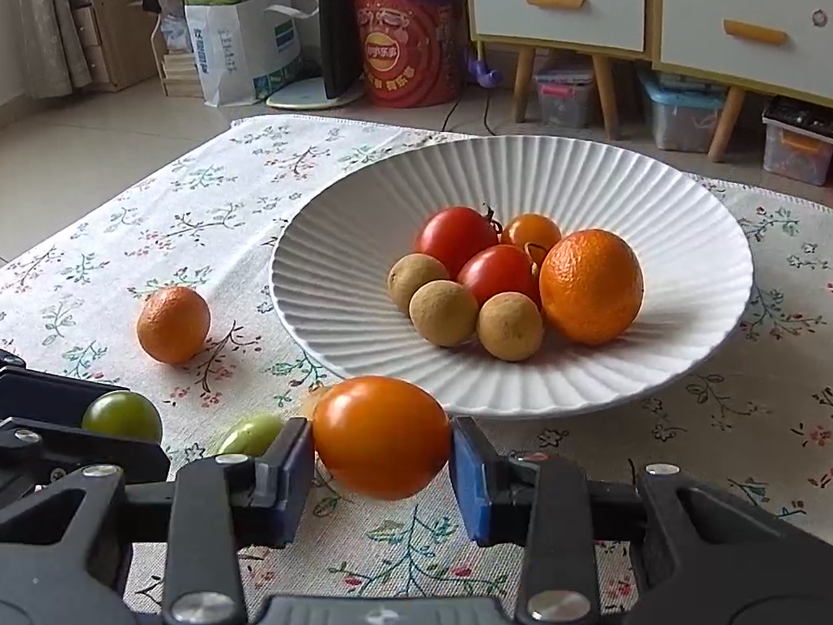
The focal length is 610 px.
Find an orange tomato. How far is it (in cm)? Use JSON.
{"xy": [383, 436], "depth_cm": 13.1}
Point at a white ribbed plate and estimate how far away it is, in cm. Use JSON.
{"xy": [701, 261], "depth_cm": 23.2}
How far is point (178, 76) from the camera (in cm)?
174.9
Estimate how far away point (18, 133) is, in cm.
186.0
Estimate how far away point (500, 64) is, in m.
1.247
